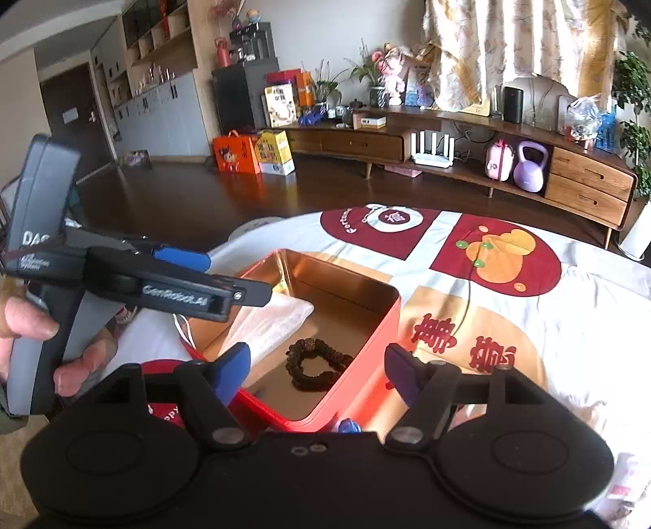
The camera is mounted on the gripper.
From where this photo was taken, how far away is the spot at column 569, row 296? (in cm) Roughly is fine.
around 34 cm
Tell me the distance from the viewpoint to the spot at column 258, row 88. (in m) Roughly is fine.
around 1.97 m
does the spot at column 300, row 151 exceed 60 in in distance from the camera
yes
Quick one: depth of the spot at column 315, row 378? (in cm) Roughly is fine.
around 30 cm
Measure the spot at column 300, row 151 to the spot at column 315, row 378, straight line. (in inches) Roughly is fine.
around 80 in
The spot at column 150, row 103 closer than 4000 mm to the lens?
yes
